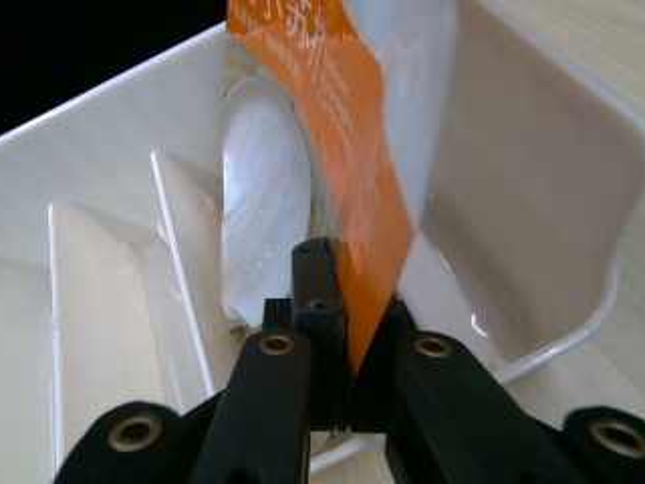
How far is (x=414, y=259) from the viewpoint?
0.199m

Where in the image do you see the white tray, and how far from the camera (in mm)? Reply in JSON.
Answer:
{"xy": [555, 172], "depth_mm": 133}

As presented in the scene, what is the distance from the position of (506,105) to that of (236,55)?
9.2 centimetres

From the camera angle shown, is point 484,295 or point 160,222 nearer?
point 484,295

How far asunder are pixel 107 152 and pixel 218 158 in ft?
0.156

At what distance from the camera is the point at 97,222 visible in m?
0.199

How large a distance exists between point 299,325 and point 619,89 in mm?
220

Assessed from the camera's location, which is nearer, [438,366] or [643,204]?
[438,366]

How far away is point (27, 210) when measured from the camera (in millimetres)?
181

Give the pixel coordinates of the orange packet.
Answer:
(353, 160)

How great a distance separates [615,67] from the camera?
0.227 meters

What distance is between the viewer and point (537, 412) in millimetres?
159

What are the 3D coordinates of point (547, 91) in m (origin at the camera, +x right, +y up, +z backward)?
(0.059, 0.040, -0.121)

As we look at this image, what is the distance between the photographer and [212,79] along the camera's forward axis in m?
0.170

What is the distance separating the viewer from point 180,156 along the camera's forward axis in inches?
7.47

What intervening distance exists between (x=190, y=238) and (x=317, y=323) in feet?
0.325

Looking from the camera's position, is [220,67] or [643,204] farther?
[643,204]

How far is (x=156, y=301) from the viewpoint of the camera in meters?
0.211

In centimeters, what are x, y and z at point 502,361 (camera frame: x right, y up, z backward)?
(6.7, -4.5, -17.0)
